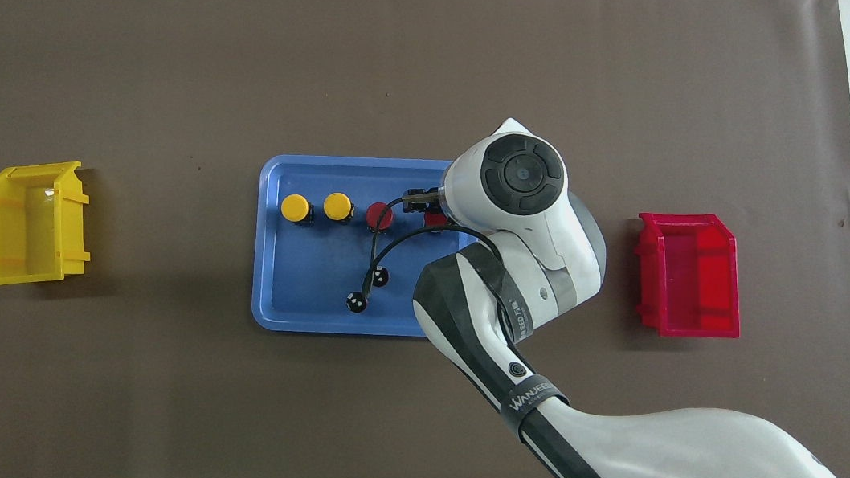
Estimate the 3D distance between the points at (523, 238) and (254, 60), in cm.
58.1
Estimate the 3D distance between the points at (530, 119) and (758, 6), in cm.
41.6
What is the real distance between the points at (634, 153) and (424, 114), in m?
0.338
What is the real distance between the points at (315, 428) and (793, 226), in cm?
79.4
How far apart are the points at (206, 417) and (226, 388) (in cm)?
5.0
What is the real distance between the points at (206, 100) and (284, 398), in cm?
48.2
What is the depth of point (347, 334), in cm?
82.9
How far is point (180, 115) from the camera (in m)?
0.880
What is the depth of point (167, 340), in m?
0.840
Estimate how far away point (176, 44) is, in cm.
88.6
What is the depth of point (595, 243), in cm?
49.1
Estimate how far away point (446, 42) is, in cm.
88.8
